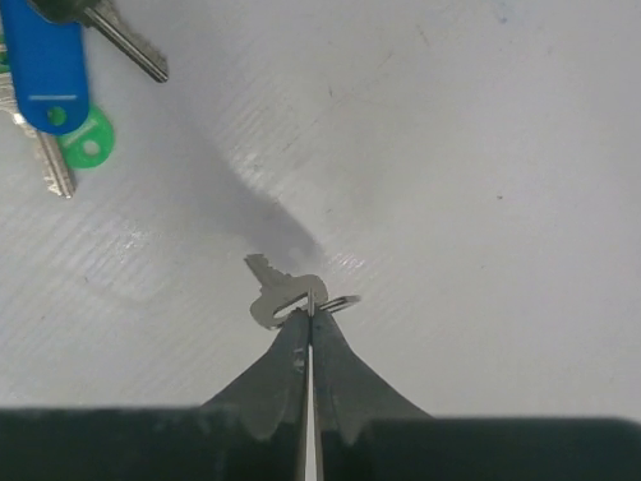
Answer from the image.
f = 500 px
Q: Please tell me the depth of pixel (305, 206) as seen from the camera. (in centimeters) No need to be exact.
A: 21 centimeters.
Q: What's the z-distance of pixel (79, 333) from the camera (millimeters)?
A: 201 millimeters.
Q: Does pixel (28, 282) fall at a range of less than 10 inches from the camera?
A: Yes.
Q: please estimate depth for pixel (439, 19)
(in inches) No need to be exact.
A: 8 inches.
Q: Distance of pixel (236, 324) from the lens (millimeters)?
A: 221 millimeters.
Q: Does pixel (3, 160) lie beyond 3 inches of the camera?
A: Yes.
